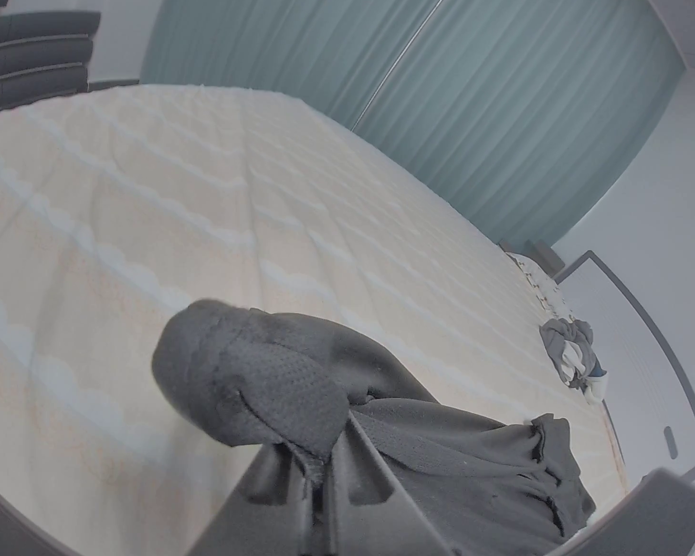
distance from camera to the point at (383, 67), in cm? Roughly 115.9 cm
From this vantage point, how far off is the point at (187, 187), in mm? Roughly 191 mm
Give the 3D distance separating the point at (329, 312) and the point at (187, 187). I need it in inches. Roughly 6.8 in
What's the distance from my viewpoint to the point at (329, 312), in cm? Roughly 20.2 cm
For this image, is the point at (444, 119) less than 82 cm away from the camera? No
